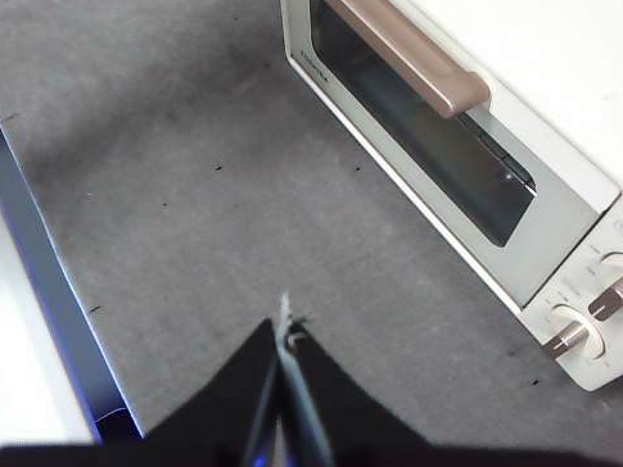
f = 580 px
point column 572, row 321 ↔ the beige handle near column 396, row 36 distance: 19.2 cm.
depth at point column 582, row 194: 28.6 cm.
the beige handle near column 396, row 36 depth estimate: 31.3 cm.
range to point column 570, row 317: 34.7 cm.
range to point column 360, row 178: 49.7 cm.
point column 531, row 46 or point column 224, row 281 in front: Point column 531, row 46.
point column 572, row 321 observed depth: 34.7 cm.
